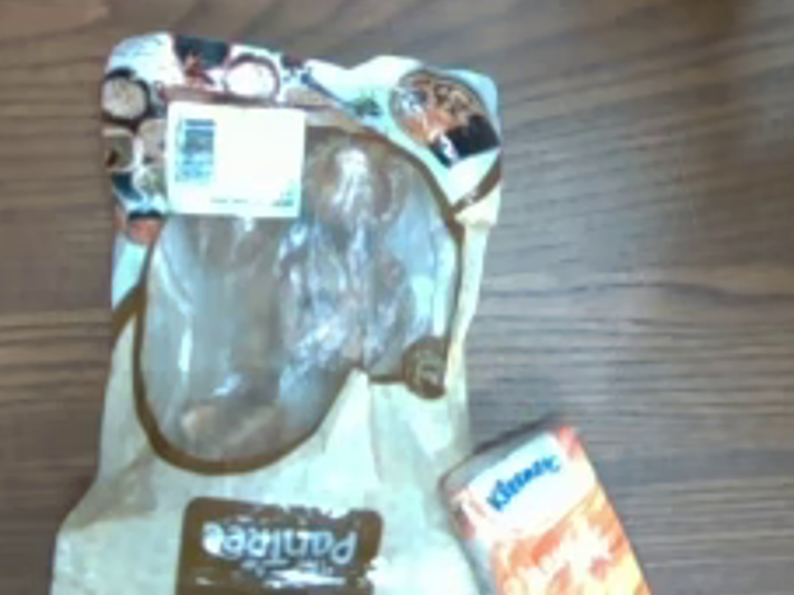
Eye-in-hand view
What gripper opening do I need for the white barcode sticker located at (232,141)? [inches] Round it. I'd say 2 inches.
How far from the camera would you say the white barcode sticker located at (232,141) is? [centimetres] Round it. Somewhere near 41 centimetres.
